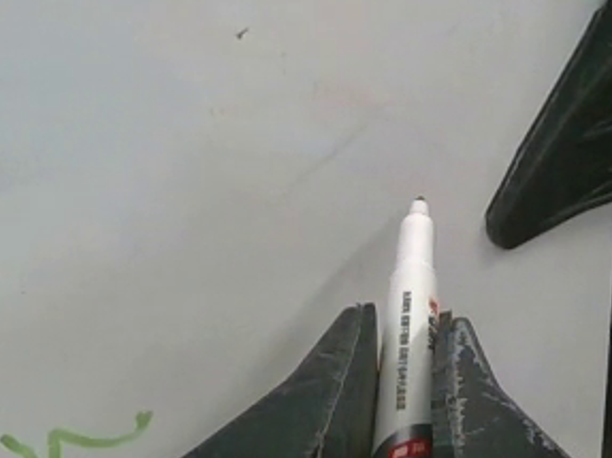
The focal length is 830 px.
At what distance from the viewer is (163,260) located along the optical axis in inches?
7.32

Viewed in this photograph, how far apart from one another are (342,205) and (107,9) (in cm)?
7.2

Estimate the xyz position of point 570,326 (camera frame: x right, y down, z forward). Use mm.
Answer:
(89, 33, 270)

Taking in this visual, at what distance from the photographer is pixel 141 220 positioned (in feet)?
0.588

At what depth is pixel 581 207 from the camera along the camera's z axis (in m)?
0.230

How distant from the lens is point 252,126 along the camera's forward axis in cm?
18.1

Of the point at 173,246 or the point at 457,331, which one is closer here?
the point at 457,331

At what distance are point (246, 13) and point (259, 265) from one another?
5.9cm

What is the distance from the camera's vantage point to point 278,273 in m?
0.202

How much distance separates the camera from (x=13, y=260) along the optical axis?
170mm

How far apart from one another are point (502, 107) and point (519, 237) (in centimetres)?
3.9

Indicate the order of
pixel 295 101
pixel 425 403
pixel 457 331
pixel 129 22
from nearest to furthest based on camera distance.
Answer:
1. pixel 425 403
2. pixel 457 331
3. pixel 129 22
4. pixel 295 101

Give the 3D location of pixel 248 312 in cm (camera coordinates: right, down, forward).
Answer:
(-1.3, 1.9, 20.3)

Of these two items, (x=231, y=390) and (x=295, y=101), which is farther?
(x=231, y=390)

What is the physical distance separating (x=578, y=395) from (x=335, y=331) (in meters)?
0.198

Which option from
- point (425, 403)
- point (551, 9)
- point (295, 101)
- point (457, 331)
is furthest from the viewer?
point (551, 9)

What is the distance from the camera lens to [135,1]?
0.519 feet

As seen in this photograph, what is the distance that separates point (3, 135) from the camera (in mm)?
159

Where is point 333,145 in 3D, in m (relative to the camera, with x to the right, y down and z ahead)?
(0.007, -0.019, 0.193)

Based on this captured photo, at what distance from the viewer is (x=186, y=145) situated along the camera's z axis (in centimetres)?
17.6

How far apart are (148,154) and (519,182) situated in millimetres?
101

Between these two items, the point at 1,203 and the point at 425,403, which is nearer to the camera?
the point at 425,403

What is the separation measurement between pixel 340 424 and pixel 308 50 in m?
0.105
